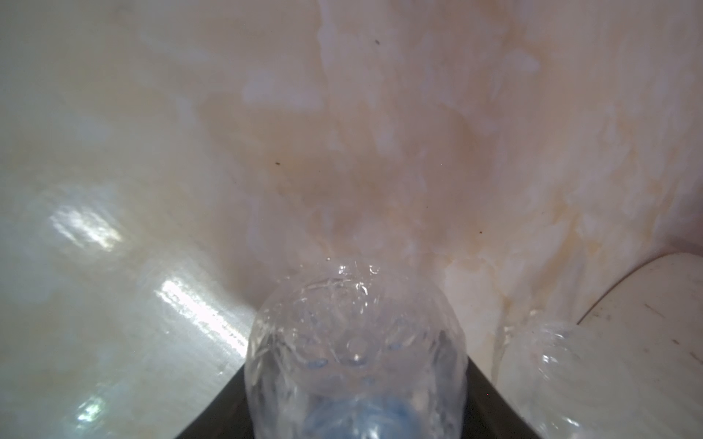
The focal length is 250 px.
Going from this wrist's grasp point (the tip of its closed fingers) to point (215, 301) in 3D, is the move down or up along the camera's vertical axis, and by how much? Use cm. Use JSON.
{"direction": "up", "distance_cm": 1.9}

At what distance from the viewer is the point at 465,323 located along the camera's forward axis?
0.15 meters

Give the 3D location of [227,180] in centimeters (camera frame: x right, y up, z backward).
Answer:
(-4.1, 0.9, -7.9)

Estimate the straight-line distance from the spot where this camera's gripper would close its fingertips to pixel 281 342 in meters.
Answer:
0.03

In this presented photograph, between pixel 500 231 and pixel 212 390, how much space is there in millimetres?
152

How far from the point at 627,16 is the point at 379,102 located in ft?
0.42

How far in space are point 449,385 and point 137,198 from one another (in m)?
0.11

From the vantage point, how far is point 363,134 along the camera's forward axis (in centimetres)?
8.9

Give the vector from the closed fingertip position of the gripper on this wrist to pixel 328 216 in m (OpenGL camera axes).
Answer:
(-0.010, 0.048, -0.001)

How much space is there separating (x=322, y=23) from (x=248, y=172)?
49 mm

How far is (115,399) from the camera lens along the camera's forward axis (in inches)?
3.58

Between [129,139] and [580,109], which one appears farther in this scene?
[580,109]

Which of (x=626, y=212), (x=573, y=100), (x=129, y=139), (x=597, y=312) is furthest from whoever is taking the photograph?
(x=597, y=312)

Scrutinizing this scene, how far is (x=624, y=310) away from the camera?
17.9 centimetres

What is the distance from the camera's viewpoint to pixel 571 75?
112 millimetres

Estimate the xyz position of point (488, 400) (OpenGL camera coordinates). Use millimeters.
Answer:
(33, -45, -61)

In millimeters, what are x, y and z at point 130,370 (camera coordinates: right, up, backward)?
(-82, -55, -89)

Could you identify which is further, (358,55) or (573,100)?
(573,100)

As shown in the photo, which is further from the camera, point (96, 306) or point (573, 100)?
point (573, 100)

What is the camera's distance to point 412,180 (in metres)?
0.10

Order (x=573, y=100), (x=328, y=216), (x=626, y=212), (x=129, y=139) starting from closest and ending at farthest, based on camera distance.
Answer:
(x=129, y=139) < (x=328, y=216) < (x=573, y=100) < (x=626, y=212)

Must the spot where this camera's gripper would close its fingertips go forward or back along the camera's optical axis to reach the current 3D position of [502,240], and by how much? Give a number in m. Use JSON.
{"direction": "forward", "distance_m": 0.039}

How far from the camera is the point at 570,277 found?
16.8cm

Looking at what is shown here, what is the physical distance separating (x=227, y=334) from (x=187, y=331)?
0.046 ft

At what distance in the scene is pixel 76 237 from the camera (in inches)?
2.80

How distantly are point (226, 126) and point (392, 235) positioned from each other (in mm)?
73

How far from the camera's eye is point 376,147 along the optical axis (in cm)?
9.2
